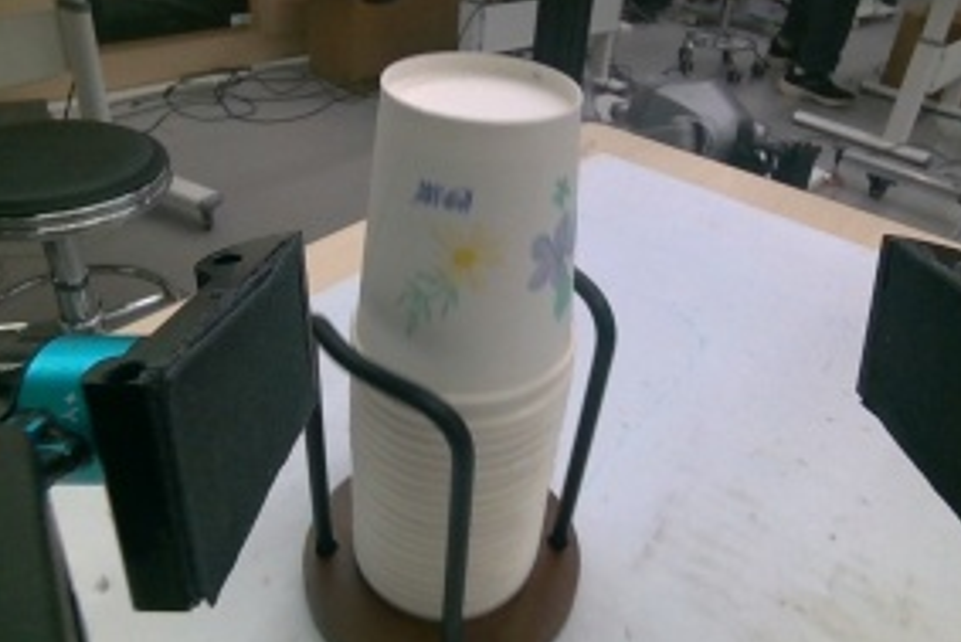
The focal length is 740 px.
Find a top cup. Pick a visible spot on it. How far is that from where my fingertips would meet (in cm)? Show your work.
Where the fingertips would meet: pixel (586, 316), depth ≈ 11.4 cm
Top cup: pixel (466, 293), depth ≈ 19.2 cm
Forward = object depth - fingertip depth = 19.2 - 11.4 = 7.8 cm
Right of the fingertips ≈ -2.4 cm
Down from the fingertips ≈ -0.1 cm
Total distance = sqrt(forward^2 + right^2 + down^2) = sqrt(7.8^2 + (-2.4)^2 + (-0.1)^2) = 8.2 cm
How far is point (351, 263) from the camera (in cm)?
48.4
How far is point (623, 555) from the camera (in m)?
0.307
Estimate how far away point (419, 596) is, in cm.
25.7
